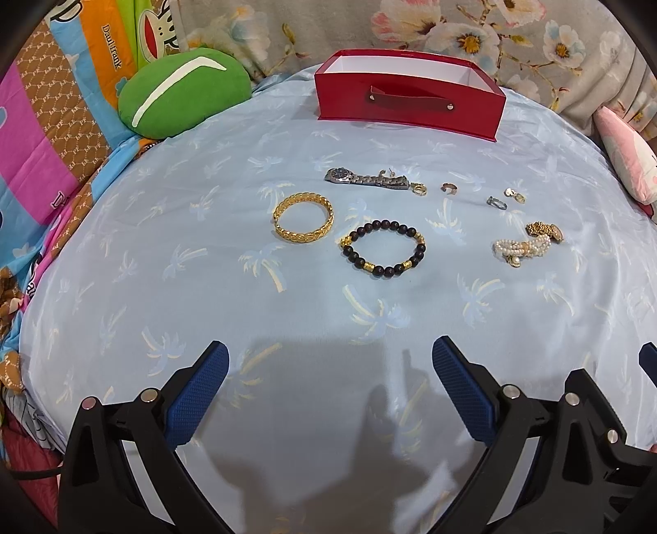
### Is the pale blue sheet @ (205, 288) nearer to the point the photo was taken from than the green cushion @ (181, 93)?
yes

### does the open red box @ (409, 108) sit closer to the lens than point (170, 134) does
yes

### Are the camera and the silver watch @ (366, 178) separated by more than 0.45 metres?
no

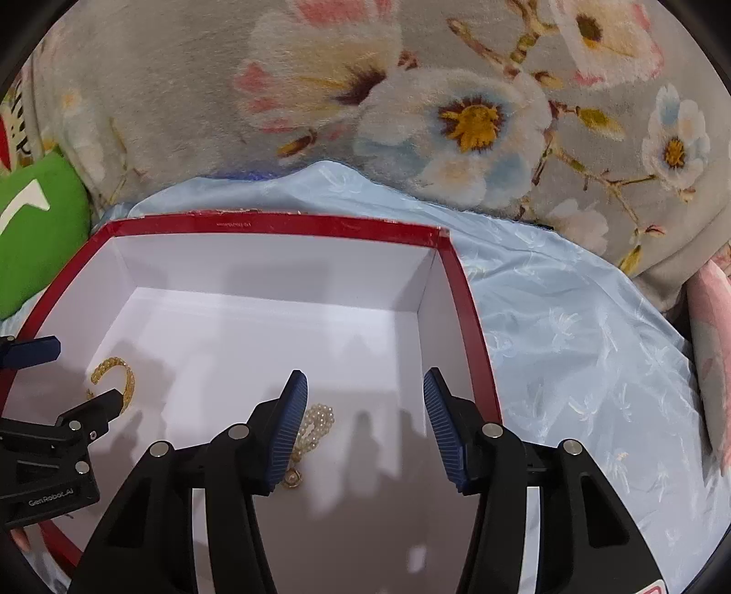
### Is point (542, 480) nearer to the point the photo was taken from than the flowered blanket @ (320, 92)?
yes

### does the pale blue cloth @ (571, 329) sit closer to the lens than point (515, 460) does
no

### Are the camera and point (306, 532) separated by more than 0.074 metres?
yes

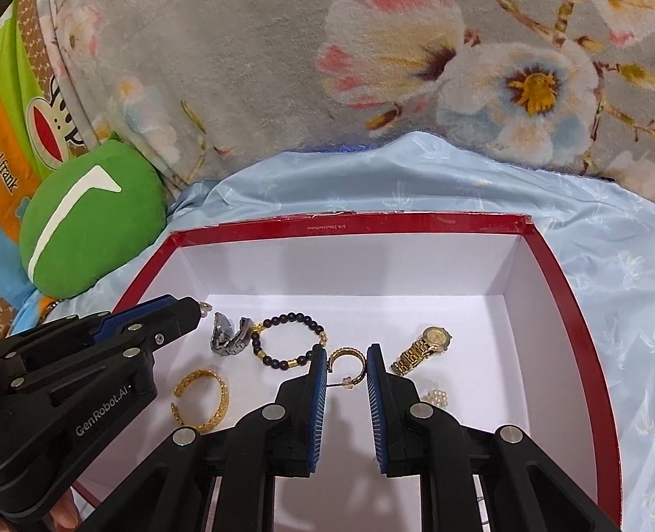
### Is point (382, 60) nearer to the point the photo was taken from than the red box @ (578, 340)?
no

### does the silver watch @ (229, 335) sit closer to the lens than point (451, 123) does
yes

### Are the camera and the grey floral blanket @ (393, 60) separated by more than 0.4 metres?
no

